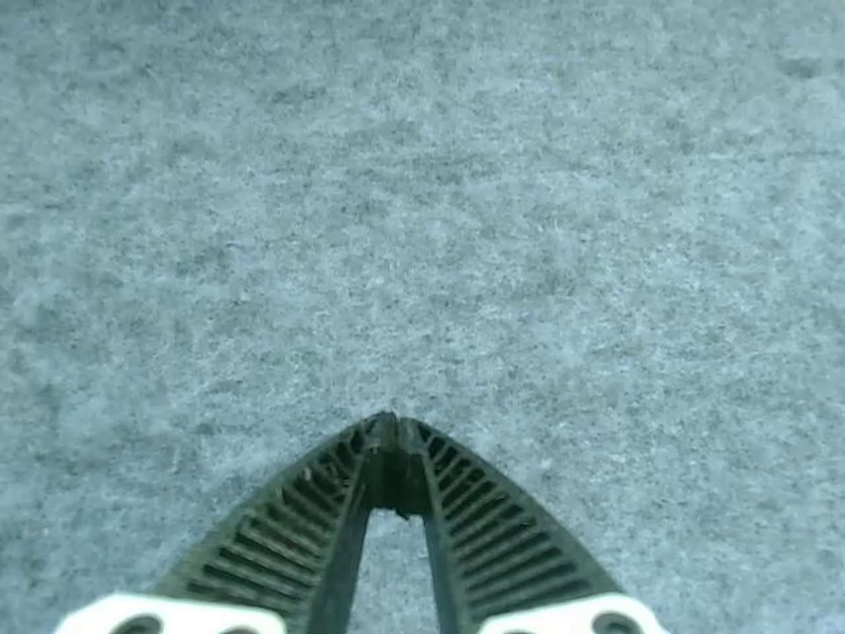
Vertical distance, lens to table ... 15.7 centimetres.
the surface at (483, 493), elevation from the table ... 5.1 centimetres.
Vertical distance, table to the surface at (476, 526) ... 5.9 centimetres.
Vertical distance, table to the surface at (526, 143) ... 0.0 centimetres.
